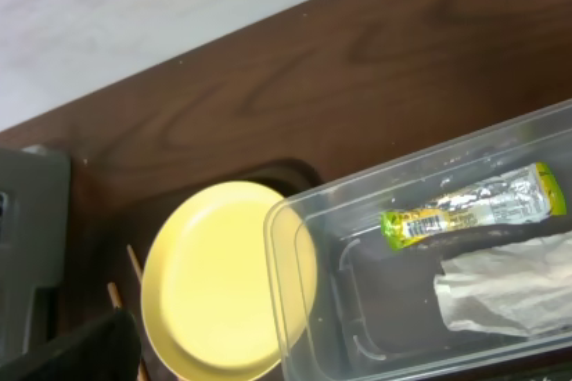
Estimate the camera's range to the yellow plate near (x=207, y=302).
43.2 cm
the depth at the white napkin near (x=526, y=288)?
32.0 cm
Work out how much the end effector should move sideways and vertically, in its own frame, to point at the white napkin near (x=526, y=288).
Right by 12.2 cm and down by 12.9 cm
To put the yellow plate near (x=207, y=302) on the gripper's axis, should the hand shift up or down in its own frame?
Down
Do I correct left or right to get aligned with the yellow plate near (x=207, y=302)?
Left
